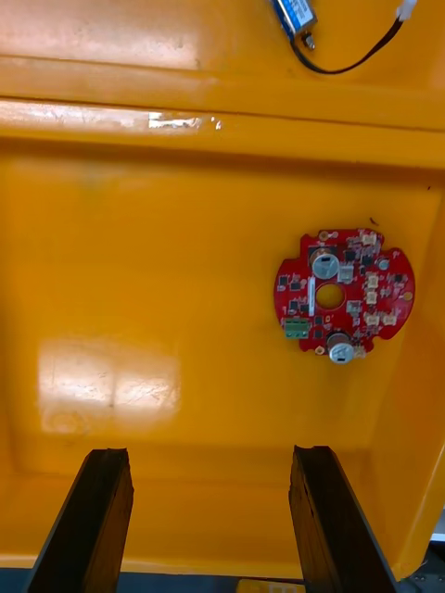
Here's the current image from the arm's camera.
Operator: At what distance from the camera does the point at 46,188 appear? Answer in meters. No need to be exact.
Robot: The depth is 0.23m.
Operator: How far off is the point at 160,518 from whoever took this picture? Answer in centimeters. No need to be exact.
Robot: Depth: 29cm.
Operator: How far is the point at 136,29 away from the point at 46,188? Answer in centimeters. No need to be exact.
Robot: It comes to 11cm.
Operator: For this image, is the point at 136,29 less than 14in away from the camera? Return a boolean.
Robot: True
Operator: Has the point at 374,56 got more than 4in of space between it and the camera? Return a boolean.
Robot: True
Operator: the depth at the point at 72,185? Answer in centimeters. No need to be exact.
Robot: 23cm, roughly.
